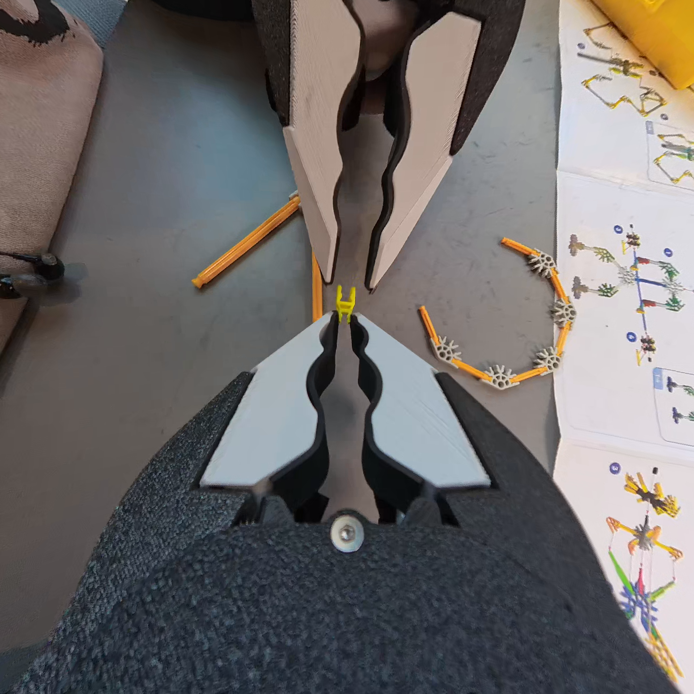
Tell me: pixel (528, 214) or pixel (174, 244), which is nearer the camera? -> Pixel (174, 244) is nearer the lens.
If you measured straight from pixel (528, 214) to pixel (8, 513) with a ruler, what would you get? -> I'd say 338 millimeters.
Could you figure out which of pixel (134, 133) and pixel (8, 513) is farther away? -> Pixel (134, 133).
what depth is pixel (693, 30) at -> Maybe 208 millimeters.
